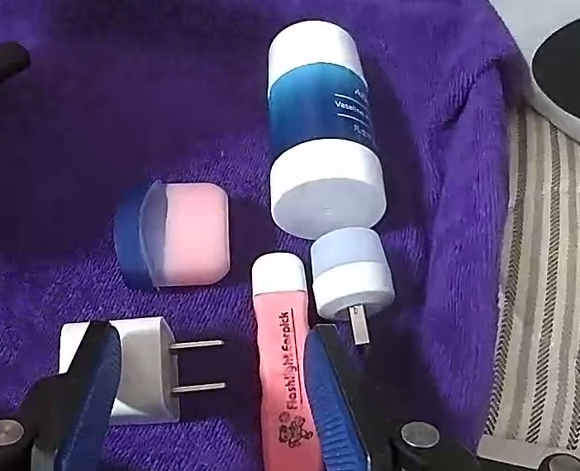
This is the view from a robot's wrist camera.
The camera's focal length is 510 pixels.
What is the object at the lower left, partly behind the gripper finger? A white plug with two metal prongs
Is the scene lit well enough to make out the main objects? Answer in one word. Yes
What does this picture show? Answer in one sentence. Several small household items lie on a purple cloth, with the black and blue fingers of a gripper reaching in from the bottom.
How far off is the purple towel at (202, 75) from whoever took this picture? Approximately 20.9 centimeters.
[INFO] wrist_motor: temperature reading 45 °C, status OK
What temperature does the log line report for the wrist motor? 45 °C
